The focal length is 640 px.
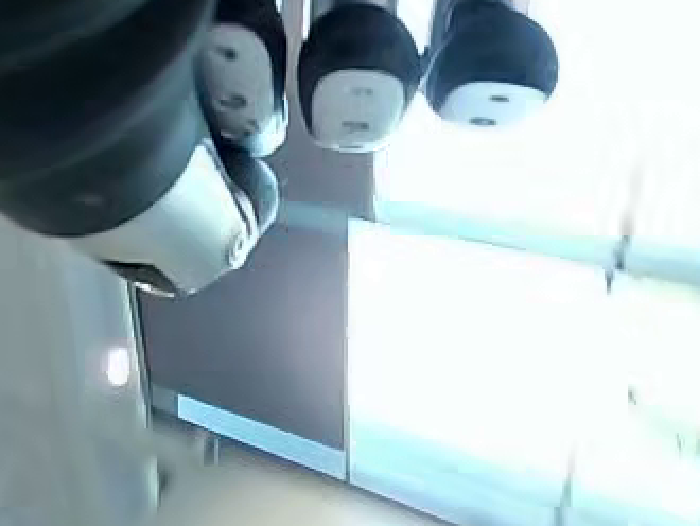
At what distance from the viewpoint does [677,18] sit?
5.356 feet

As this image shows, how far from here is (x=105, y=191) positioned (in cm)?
9.0

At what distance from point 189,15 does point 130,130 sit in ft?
0.06

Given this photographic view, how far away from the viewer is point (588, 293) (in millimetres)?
2006

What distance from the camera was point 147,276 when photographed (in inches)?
5.20

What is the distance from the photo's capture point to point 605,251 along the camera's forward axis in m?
1.94

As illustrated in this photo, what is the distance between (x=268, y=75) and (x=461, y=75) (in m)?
0.04

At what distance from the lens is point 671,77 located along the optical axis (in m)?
1.70

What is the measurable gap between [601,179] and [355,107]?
1858 millimetres

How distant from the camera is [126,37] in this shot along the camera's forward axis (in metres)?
0.06

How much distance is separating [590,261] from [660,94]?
0.51 metres

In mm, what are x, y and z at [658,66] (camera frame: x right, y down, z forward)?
(795, -510, 1693)

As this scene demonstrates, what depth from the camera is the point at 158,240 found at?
0.11 meters

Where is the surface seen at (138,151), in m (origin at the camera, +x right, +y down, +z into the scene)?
(-0.029, -0.015, 0.085)

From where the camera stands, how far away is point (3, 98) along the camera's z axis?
0.06m

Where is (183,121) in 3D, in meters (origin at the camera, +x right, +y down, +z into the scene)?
(-0.024, -0.020, 0.089)
